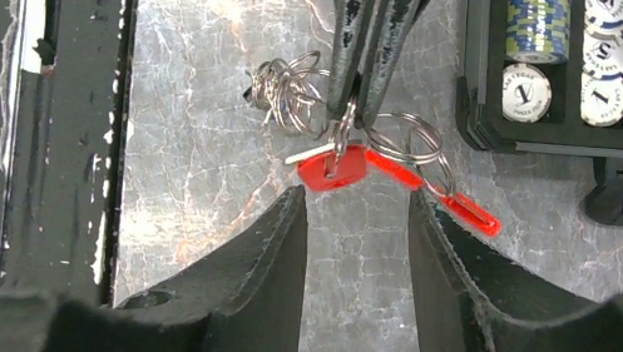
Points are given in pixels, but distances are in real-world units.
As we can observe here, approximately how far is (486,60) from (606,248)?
0.593 ft

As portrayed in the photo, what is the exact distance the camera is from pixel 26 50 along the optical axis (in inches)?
14.08

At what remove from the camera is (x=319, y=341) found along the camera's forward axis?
14.96 inches

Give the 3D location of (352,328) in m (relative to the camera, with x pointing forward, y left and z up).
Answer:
(0.381, -0.030, -0.105)

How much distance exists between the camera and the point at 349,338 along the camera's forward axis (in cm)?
38.1

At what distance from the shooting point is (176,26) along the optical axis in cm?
36.2

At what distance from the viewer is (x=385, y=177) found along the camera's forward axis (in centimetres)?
37.4

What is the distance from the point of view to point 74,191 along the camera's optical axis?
0.366 metres

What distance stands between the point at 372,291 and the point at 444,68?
16.4 centimetres

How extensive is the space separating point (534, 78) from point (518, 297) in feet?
0.976

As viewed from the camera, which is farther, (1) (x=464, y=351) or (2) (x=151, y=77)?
(2) (x=151, y=77)

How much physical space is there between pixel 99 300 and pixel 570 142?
316mm

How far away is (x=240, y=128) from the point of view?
0.368 meters

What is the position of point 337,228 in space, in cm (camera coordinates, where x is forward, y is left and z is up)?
(37.6, -1.9, -3.6)

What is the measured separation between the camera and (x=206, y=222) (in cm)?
37.2

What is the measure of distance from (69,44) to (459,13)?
0.861 ft

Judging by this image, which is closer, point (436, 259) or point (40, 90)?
point (436, 259)

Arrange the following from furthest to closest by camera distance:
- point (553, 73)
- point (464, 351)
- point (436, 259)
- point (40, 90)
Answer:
point (40, 90), point (553, 73), point (436, 259), point (464, 351)

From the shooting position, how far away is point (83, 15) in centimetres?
35.9

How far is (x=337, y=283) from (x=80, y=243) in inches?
6.67

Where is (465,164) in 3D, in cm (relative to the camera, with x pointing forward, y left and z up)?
(37.6, -11.0, 0.8)

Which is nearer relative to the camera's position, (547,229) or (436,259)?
(436,259)

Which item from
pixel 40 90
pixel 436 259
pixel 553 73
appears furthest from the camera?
pixel 40 90
